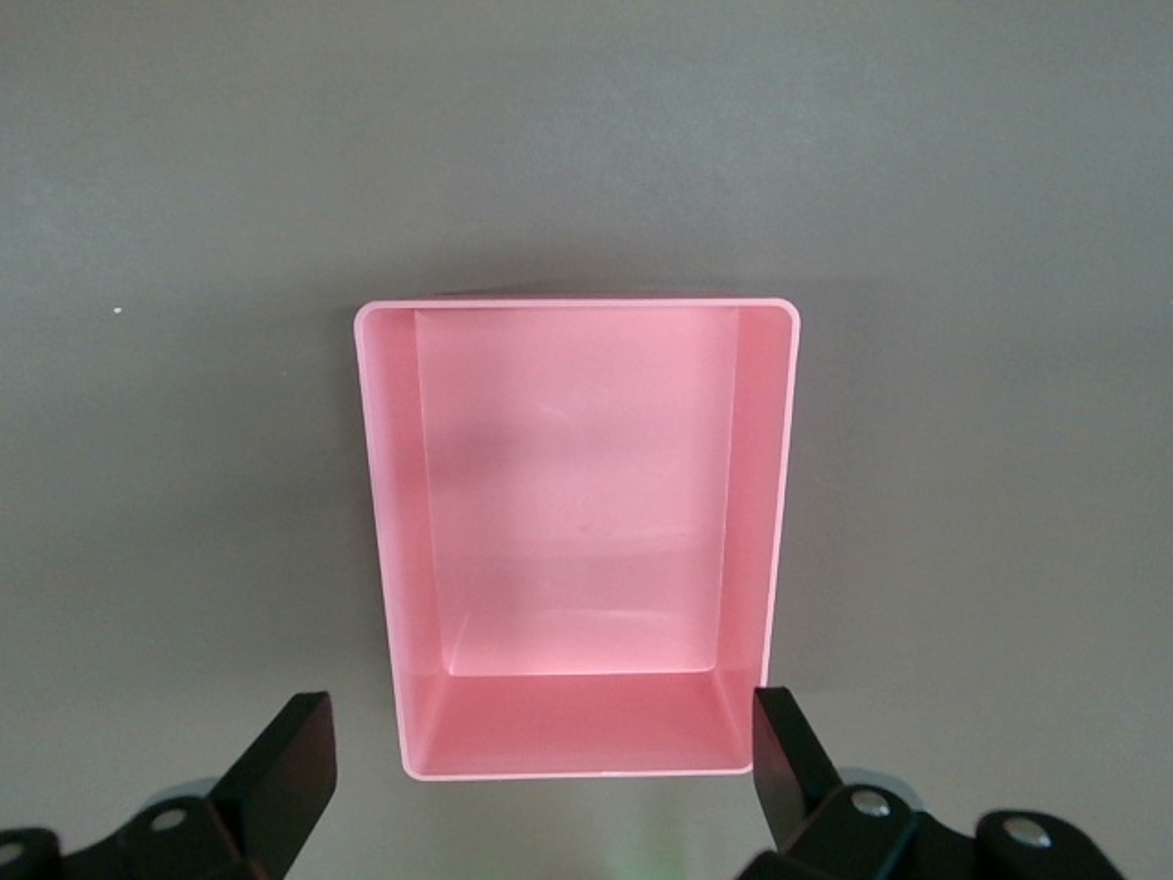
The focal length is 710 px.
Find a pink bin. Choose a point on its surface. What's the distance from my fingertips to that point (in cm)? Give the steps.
Where the fingertips would meet: at (543, 701), depth ≈ 16.4 cm
Pink bin: at (580, 453), depth ≈ 51.0 cm
Ahead = object depth - fingertip depth = 51.0 - 16.4 = 34.6 cm
Right of the fingertips ≈ 0.3 cm
Down from the fingertips ≈ -5.2 cm
Straight-line distance = √(ahead² + right² + down²) = √(34.6² + 0.3² + (-5.2)²) = 35.0 cm
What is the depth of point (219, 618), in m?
0.54
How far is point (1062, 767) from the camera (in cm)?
60.9
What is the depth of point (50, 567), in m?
0.53
